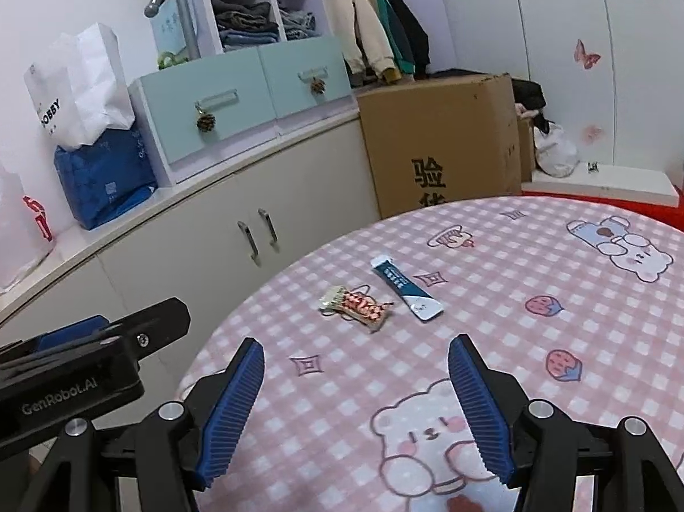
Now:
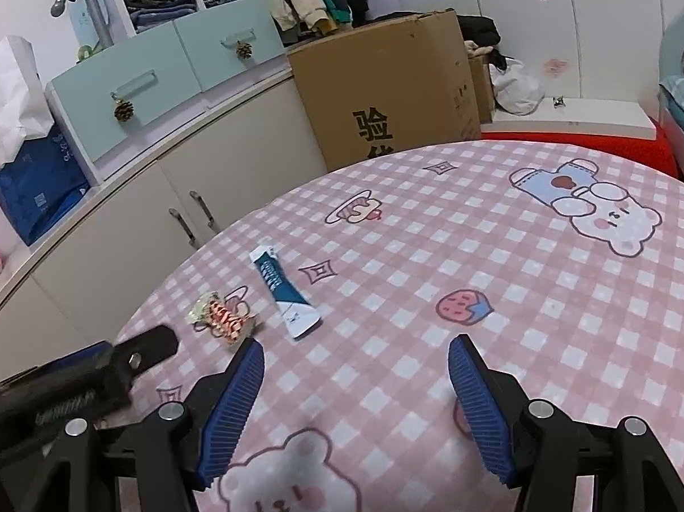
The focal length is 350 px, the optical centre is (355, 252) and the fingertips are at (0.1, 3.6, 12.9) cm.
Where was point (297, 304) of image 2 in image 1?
[423, 297]
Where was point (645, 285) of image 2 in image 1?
[660, 300]
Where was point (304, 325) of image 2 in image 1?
[430, 313]
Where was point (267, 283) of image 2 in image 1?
[393, 283]
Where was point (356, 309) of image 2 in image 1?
[467, 305]
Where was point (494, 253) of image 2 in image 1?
[560, 274]
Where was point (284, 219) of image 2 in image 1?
[389, 239]
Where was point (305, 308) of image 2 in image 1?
[431, 301]
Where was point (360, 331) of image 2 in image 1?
[474, 318]
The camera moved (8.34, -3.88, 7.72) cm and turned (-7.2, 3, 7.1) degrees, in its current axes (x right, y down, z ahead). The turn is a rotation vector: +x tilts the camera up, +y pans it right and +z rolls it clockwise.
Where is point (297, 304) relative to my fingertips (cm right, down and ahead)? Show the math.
Match in image 1: (423, 297)
Lens distortion: small
With the camera's turn undone = (423, 297) rotated by (7.2, -3, -7.1) degrees = (406, 245)
Parallax in x = 406 - 297 = 109 px
Pixels from centre = 406 - 355 = 51 px
Depth = (focal length * move right - pixels from centre * move ahead) / parallax = (350 * 8.34 - 51 * 7.72) / 109 = (2919 - 393.72) / 109 = 2525.28 / 109 = 23.2 cm
Right of the camera ≈ -4.0 cm
Down from the camera ≈ 3.5 cm
Offset = (right, down, depth) - fingertips = (-4.0, 3.5, 23.2) - (0.1, 3.6, 12.9) = (-4.1, -0.1, 10.3) cm
Between the fingers? no
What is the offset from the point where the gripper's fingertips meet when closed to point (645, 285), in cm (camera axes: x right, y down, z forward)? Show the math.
Match in image 1: (660, 300)
Lens distortion: too large to triangulate
Depth ≈ 15.2 cm
Right of the camera ≈ 17.0 cm
Down from the camera ≈ 2.0 cm
Offset = (right, down, depth) - fingertips = (17.0, 2.0, 15.2) - (0.1, 3.6, 12.9) = (16.9, -1.6, 2.3) cm
Between the fingers? no
